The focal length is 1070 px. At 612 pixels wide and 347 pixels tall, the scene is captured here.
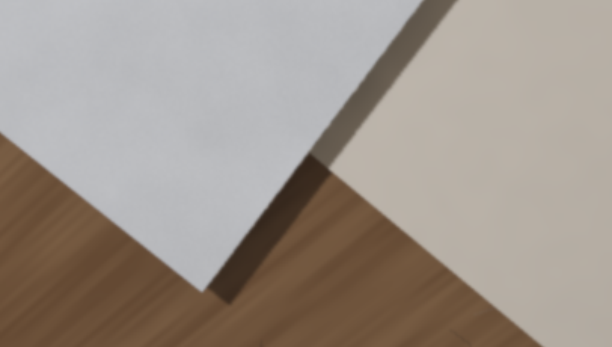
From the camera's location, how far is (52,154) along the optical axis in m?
0.278

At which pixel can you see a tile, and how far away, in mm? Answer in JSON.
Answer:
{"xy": [168, 24], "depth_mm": 264}

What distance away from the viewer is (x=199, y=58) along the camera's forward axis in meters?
0.264

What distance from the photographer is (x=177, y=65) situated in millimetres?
266

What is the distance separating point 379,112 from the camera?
10.36 inches

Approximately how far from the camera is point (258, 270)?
27.9 centimetres

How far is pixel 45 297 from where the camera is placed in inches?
11.57

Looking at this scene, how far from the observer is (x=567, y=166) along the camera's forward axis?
25.6cm
